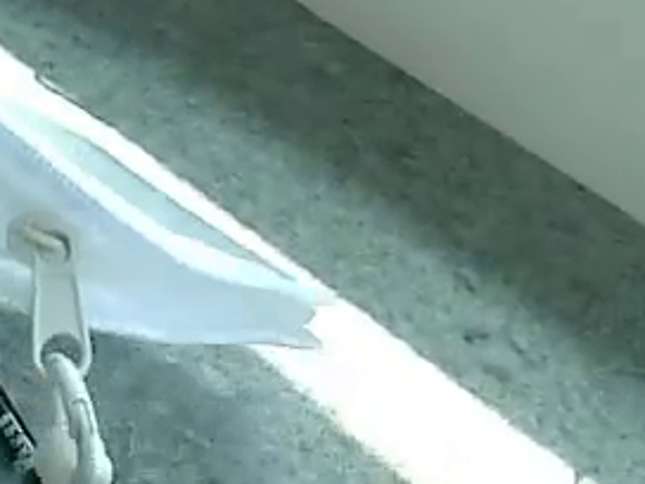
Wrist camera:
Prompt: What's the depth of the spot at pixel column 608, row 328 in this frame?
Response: About 48.1cm.

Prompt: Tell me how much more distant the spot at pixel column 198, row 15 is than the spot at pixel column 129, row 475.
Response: About 22.0cm.

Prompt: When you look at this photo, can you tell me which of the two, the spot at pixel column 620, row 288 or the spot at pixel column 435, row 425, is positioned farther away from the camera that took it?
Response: The spot at pixel column 620, row 288.

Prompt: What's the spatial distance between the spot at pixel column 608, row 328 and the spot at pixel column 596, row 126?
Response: About 11.7cm.

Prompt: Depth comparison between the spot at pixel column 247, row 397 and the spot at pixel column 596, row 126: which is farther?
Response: The spot at pixel column 596, row 126.

